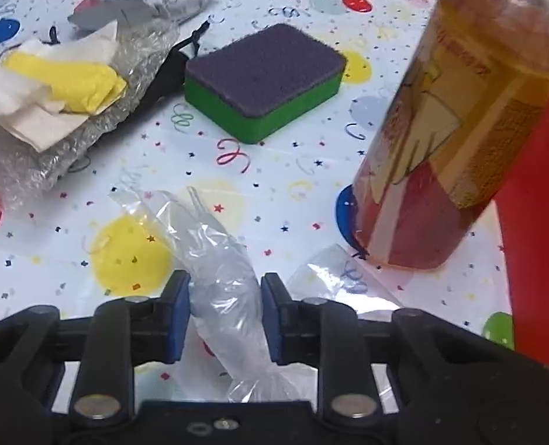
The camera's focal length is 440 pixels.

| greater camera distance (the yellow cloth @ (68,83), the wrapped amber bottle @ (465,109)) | The yellow cloth. |
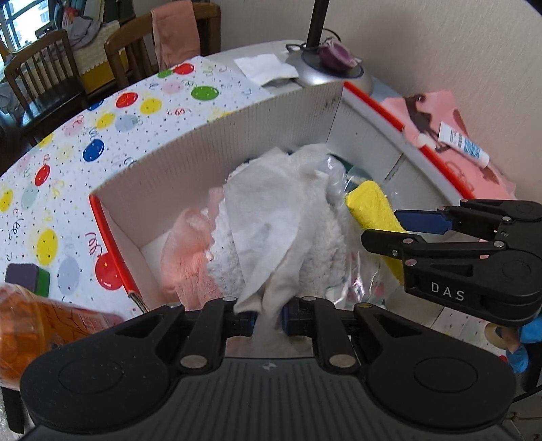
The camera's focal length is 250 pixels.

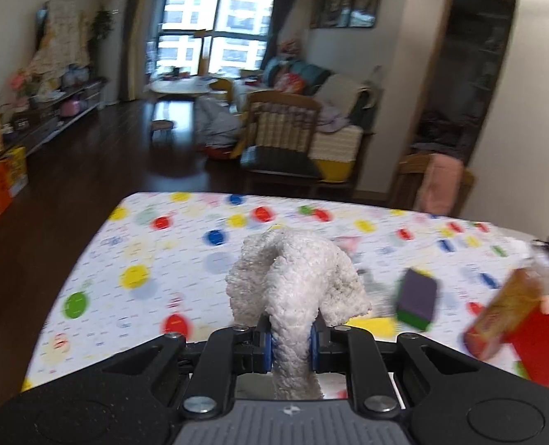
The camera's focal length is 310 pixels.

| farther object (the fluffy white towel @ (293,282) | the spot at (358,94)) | The spot at (358,94). |
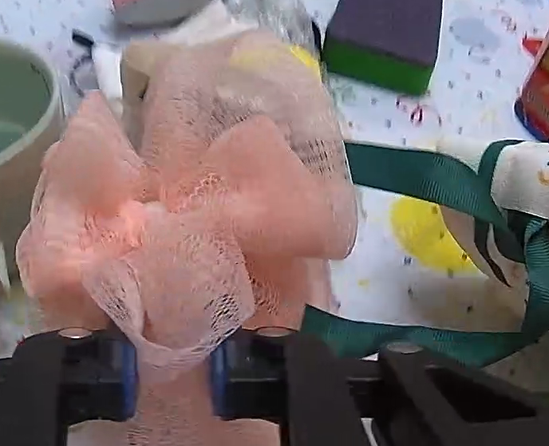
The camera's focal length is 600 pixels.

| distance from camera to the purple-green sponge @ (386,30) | 33.7 centimetres. |
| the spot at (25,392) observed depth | 7.7 centimetres. |
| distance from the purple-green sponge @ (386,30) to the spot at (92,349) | 29.1 centimetres. |
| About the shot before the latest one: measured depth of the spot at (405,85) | 185.8 centimetres. |
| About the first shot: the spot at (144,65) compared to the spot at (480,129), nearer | The spot at (480,129). |
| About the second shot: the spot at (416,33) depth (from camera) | 33.3 centimetres. |
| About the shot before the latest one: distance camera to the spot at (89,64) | 303.2 centimetres. |
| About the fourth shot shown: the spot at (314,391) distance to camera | 8.6 centimetres. |
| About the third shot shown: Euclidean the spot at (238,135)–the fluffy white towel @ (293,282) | 234.1 centimetres. |
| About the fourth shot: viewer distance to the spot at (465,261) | 26.5 centimetres. |
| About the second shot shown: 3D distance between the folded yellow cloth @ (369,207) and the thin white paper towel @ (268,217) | 9.0 centimetres. |
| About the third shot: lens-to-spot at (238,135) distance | 233.1 centimetres. |
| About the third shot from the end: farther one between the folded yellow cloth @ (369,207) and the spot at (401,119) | The spot at (401,119). |
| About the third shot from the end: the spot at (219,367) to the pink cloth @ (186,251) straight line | 12.0 centimetres. |
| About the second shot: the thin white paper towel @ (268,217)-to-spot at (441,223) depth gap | 2.3 centimetres. |
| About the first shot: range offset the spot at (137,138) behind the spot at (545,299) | 6.0 centimetres. |
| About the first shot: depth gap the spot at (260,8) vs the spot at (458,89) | 23.2 centimetres. |
